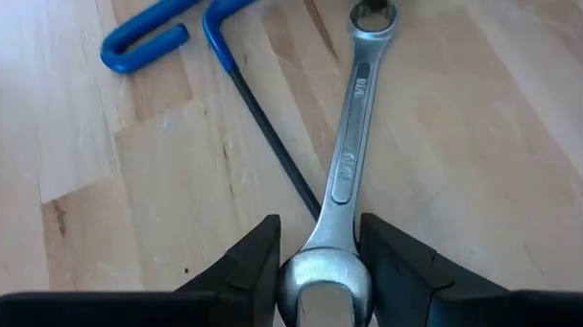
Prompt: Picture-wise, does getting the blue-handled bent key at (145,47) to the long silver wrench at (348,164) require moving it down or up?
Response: down

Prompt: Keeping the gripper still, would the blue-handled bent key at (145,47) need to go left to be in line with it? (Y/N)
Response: N.

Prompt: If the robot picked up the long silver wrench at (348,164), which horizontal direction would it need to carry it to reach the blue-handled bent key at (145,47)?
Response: left

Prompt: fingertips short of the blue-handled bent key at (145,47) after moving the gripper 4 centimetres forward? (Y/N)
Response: Y.

